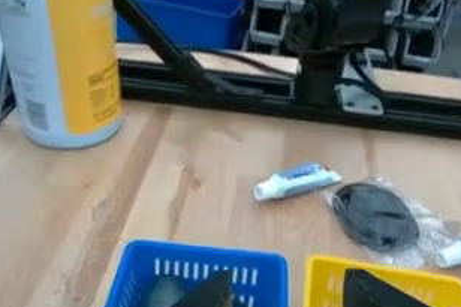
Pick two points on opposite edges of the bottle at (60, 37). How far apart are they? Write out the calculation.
Real span ≈ 10.0 cm
Edges: (4, 43), (113, 32)
Span in pixels = √((113 - 4)² + (43 - 32)²) = 110 px
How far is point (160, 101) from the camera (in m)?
0.604
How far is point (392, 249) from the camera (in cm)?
43.3
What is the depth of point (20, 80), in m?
0.473
